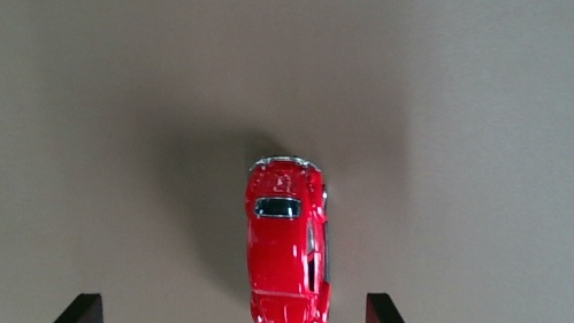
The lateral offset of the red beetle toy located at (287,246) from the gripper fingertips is 2.2 centimeters right.
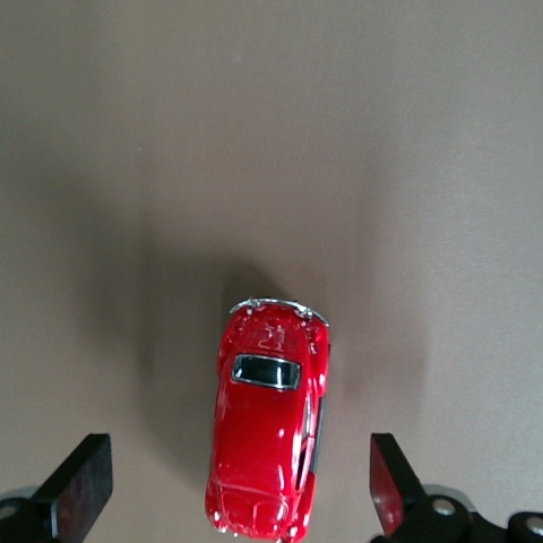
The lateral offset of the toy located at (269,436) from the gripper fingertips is 1.1 centimeters right.
